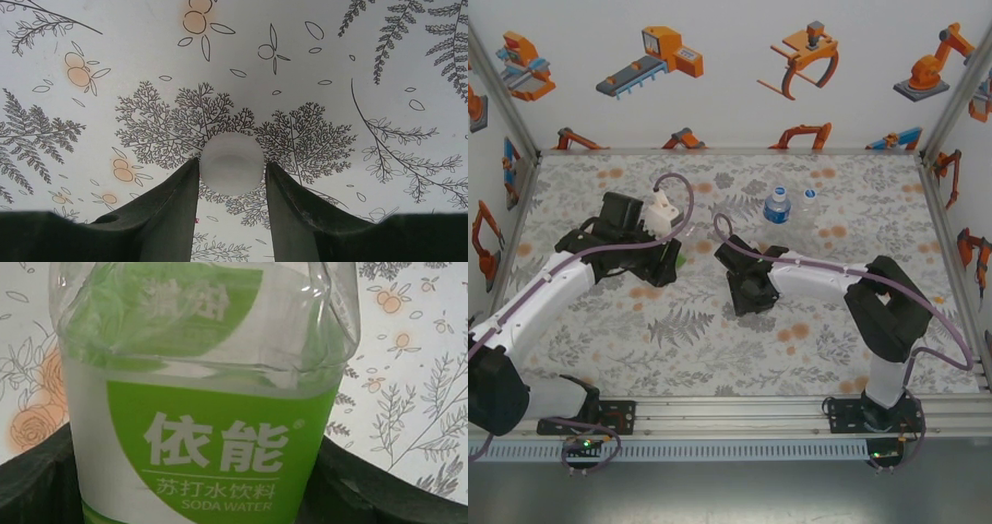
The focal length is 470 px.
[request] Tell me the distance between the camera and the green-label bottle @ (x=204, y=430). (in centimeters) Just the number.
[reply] 8.7
